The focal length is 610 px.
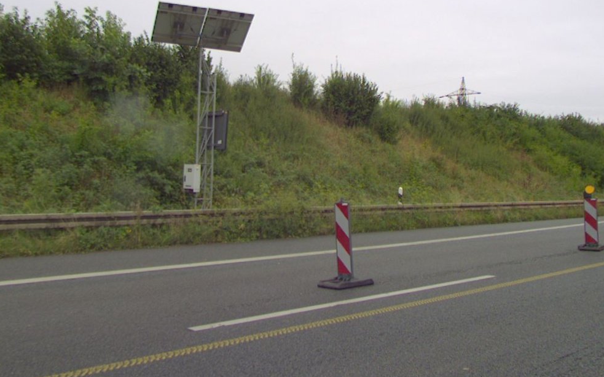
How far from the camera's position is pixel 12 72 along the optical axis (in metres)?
20.6

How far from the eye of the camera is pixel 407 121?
125ft

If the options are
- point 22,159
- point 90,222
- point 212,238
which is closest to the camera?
point 90,222

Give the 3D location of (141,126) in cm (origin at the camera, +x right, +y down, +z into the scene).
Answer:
(-588, -217, 2188)

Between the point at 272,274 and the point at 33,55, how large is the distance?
1601cm

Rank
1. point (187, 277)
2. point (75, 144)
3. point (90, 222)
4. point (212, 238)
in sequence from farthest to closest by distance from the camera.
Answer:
point (75, 144), point (212, 238), point (90, 222), point (187, 277)

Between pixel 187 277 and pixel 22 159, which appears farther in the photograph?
pixel 22 159

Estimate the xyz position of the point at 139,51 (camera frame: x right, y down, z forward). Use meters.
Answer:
(-6.52, -5.30, 24.03)

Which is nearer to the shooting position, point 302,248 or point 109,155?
point 302,248

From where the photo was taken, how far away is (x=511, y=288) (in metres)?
8.89

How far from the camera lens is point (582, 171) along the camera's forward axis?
134 feet

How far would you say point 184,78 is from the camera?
24.9 m

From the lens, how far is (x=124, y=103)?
23401 millimetres

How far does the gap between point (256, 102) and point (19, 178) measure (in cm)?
1379

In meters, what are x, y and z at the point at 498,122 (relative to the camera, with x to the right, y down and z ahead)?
(14.33, -4.66, 45.99)

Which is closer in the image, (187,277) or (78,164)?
(187,277)

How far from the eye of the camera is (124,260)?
10989mm

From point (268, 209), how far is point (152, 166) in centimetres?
501

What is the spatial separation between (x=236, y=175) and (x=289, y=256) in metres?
9.21

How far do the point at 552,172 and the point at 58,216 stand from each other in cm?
3768

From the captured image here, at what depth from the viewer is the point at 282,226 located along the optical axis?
16.3 metres

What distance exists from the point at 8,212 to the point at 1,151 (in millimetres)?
3843

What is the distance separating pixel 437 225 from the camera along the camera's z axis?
21064 millimetres
